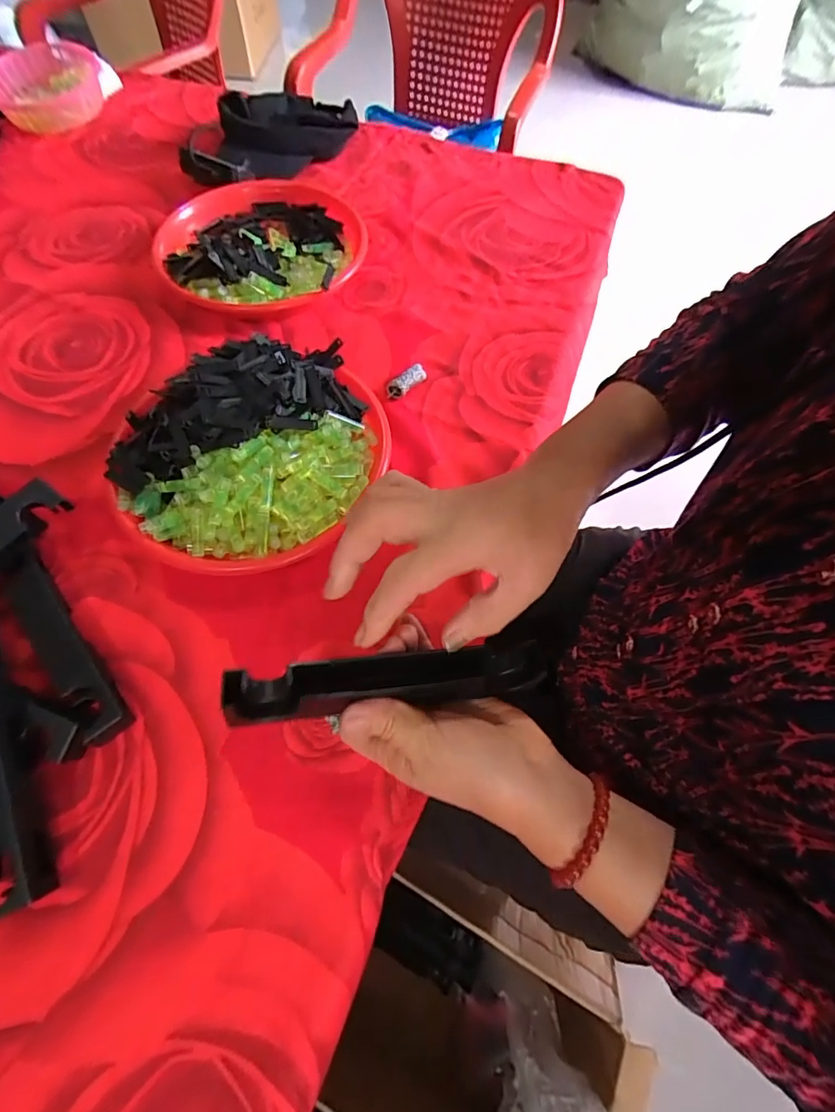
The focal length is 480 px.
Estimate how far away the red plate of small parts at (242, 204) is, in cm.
59.9
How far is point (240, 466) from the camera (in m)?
0.410
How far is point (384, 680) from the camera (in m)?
0.286
